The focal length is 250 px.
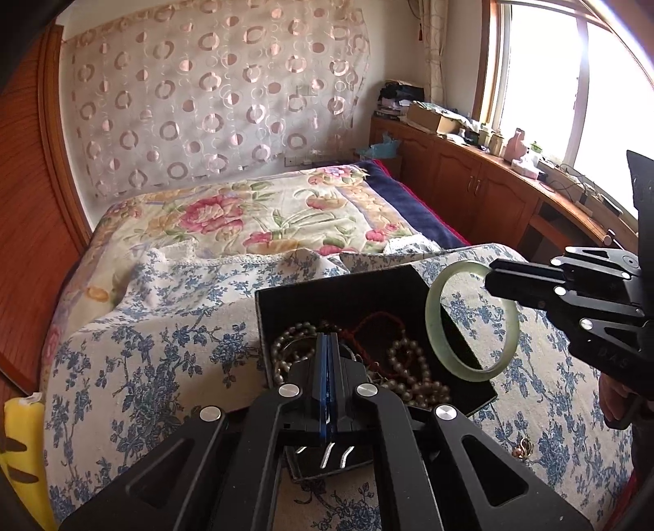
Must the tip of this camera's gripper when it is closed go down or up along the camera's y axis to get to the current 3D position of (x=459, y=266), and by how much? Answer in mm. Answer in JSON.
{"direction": "up", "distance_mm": 41}

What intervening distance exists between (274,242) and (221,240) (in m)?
0.188

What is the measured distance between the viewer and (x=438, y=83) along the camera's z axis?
4.516 feet

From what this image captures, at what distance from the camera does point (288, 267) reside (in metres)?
0.653

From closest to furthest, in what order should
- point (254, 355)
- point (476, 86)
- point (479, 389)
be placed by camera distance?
point (479, 389) < point (254, 355) < point (476, 86)

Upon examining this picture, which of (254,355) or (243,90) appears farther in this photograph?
(243,90)

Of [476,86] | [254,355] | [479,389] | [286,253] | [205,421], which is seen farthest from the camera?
[476,86]

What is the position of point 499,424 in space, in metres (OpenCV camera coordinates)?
(0.147, 0.124, 0.149)

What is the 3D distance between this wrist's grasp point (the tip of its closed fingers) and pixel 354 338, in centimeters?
7.9

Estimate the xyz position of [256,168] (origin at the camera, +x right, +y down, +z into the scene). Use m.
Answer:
(-0.543, -0.857, 1.773)

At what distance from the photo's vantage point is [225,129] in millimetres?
1465

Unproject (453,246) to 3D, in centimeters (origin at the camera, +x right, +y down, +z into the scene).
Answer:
(45.3, -11.5, 81.8)

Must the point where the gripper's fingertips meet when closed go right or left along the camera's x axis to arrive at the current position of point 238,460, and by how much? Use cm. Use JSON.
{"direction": "left", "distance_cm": 2.2}

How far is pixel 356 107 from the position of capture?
168.9 cm

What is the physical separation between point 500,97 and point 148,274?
7.469ft

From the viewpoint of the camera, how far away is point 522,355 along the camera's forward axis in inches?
7.77

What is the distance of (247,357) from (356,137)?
6.930 ft

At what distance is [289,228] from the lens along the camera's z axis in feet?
2.755

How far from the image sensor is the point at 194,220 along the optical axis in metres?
0.869

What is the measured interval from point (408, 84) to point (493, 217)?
1.282 metres

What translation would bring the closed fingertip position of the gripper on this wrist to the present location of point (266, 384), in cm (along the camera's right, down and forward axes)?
(-4.6, 4.7, 4.7)

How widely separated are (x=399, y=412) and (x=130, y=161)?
6.801 feet

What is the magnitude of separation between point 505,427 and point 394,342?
134mm

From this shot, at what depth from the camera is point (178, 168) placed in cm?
149.2

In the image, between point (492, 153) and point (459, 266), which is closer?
point (459, 266)

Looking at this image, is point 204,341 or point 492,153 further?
point 492,153

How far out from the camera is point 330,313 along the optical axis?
0.675 ft
